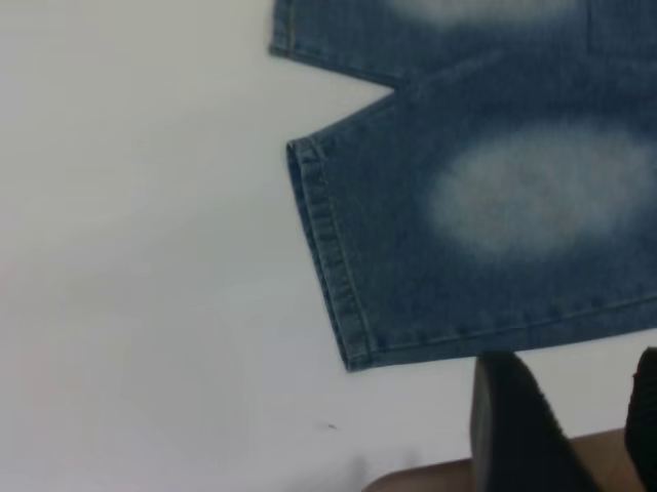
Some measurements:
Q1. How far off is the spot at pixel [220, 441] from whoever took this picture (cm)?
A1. Roughly 41 cm

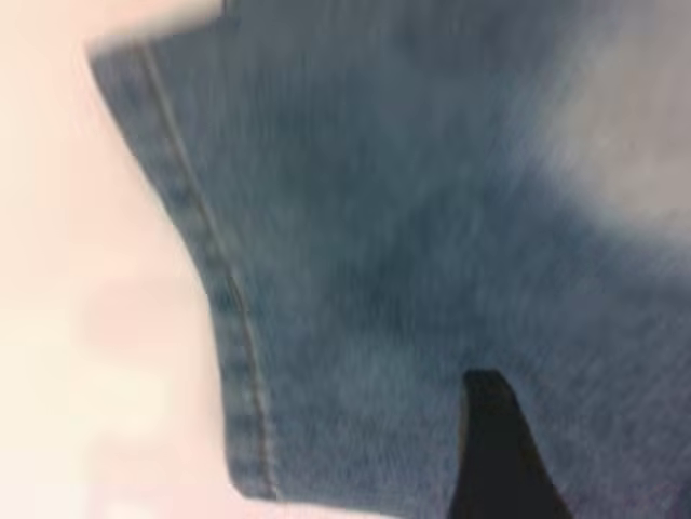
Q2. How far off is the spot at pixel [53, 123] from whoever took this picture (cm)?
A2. Roughly 24 cm

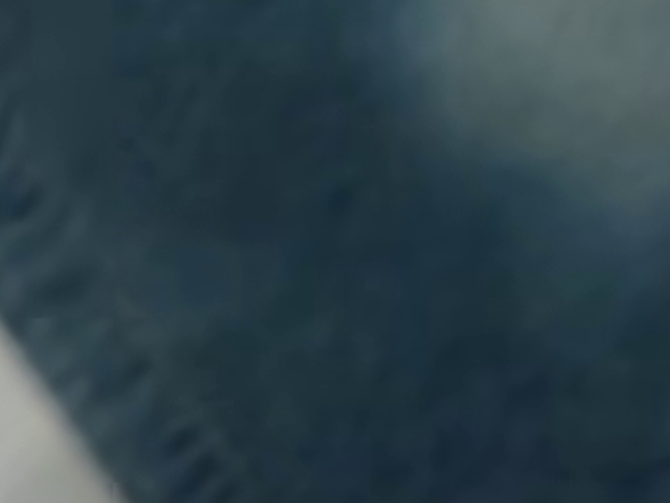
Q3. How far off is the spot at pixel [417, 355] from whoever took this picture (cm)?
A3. Roughly 30 cm

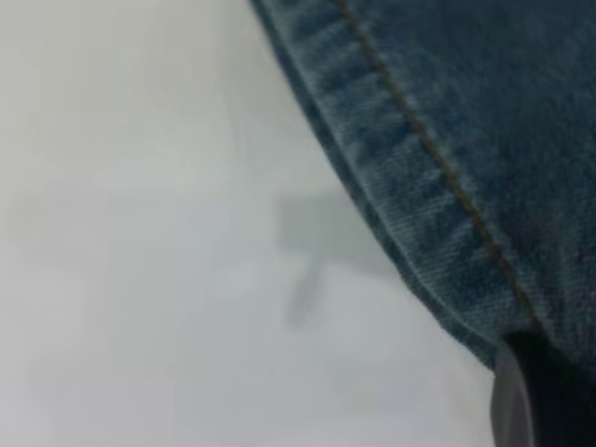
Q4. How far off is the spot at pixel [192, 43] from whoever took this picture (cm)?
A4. Roughly 22 cm

